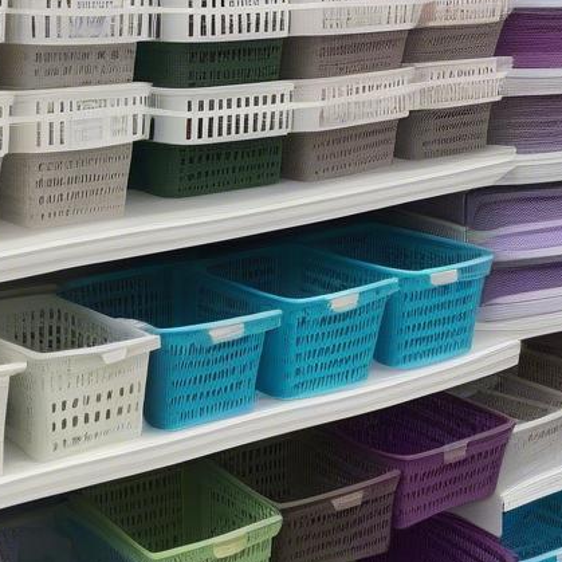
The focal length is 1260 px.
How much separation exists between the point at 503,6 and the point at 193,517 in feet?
3.76

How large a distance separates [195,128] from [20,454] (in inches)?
23.0

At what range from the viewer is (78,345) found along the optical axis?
2186 millimetres

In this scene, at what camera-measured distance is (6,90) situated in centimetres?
182

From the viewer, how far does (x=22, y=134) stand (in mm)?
1832

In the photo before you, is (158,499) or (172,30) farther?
(158,499)

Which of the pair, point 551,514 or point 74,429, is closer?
point 74,429

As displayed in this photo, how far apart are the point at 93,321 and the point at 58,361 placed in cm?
27

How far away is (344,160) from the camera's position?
2.32m

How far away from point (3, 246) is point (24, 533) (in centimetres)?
75

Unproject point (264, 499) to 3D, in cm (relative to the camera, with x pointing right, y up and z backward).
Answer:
(-3, -37, -220)

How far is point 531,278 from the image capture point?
2681 millimetres

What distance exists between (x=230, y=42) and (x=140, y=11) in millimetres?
202

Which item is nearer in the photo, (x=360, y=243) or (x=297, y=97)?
(x=297, y=97)

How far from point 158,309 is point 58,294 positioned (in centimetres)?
26

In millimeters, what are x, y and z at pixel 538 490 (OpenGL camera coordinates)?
(517, -420, -2663)

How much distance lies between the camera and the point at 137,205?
6.83 feet

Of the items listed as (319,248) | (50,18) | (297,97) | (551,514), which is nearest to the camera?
(50,18)

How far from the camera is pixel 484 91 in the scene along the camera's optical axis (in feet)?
8.17

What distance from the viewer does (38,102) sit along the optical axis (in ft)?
6.03

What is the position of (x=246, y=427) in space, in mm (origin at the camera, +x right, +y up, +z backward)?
(-60, -240, -2108)

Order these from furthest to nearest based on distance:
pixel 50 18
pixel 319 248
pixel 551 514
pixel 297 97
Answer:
pixel 551 514, pixel 319 248, pixel 297 97, pixel 50 18

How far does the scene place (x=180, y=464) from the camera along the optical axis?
2427 millimetres
